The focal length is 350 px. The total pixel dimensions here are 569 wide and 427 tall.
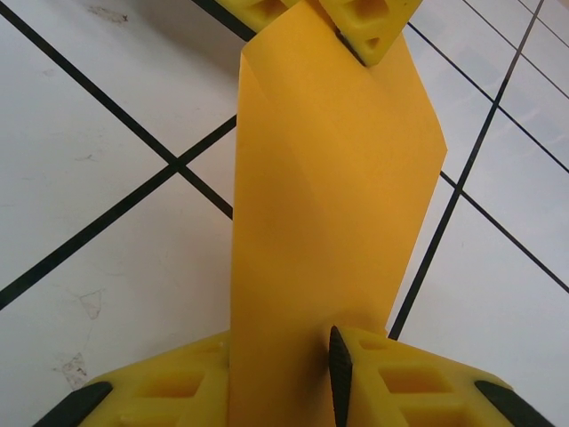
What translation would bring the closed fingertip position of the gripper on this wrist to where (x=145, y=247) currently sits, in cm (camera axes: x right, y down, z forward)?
(-4.5, -2.5, 1.4)

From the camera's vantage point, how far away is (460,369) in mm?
67

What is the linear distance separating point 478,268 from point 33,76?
19.4 cm

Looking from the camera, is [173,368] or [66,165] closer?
[173,368]

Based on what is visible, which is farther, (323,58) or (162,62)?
(162,62)

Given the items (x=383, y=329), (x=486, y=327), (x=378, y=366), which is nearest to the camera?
(x=378, y=366)

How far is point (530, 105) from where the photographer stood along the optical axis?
0.26 metres

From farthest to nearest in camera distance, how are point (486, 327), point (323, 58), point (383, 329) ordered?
point (486, 327) → point (383, 329) → point (323, 58)

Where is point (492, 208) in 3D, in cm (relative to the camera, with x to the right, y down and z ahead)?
(11.2, -0.5, 18.7)

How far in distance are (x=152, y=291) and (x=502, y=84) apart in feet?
0.92

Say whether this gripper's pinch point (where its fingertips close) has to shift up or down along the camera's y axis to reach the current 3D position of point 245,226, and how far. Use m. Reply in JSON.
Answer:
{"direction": "up", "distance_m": 0.033}

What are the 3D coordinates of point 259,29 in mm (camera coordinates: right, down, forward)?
(-7, -54, 101)

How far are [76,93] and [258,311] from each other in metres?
0.10

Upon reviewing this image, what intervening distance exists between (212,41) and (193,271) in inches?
4.15

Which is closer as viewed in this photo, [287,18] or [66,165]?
[287,18]

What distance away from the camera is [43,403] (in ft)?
0.27

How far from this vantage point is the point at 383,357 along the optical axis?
0.07 m

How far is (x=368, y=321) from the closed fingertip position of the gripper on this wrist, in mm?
37

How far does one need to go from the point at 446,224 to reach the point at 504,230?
4.2cm

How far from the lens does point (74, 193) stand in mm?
105

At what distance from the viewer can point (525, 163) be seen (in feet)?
0.73

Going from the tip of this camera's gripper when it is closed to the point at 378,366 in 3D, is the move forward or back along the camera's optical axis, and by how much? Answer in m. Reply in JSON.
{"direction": "back", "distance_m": 0.024}

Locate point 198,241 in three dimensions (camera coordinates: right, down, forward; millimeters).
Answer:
(-28, 8, 115)

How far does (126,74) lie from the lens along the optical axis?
0.427 ft

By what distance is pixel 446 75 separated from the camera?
0.23 meters

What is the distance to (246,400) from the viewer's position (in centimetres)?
7.3
